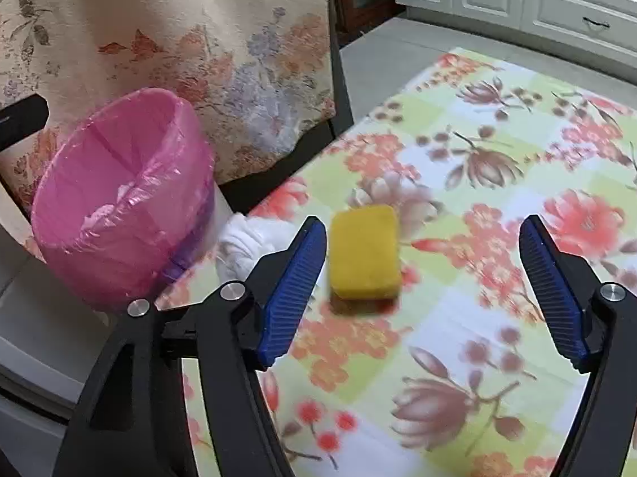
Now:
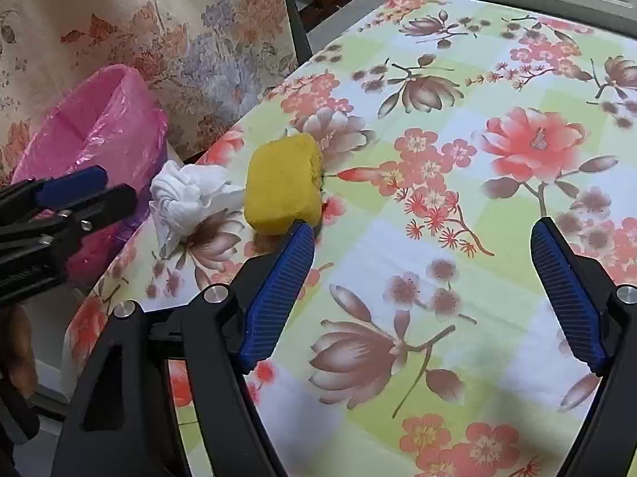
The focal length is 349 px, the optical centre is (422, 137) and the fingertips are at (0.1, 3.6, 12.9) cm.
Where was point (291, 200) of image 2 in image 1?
[379, 272]
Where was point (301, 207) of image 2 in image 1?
[391, 281]
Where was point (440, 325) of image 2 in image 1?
[507, 381]
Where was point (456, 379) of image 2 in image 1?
[518, 423]
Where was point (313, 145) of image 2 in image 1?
[394, 217]
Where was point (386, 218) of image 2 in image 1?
[460, 288]
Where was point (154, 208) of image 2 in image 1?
[220, 259]
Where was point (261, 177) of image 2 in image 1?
[345, 246]
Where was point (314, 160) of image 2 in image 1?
[397, 233]
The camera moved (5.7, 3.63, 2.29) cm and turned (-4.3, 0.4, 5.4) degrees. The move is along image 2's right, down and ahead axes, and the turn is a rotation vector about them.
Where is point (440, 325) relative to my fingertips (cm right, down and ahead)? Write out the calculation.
In image 1: (507, 381)
Lens distortion: too large to triangulate
Depth ≈ 16.5 cm
Right of the camera ≈ 1.0 cm
Down from the camera ≈ 10.0 cm
Offset = (right, down, depth) − fingertips = (1.0, 10.0, 16.5) − (0.1, 3.6, 12.9) = (0.9, 6.4, 3.6) cm
Between the fingers? no
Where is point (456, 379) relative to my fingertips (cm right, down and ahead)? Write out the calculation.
In image 1: (518, 423)
Lens distortion: too large to triangulate
Depth ≈ 14.4 cm
Right of the camera ≈ 1.7 cm
Down from the camera ≈ 12.2 cm
Offset = (right, down, depth) − fingertips = (1.7, 12.2, 14.4) − (0.1, 3.6, 12.9) = (1.6, 8.6, 1.5) cm
Between the fingers? no
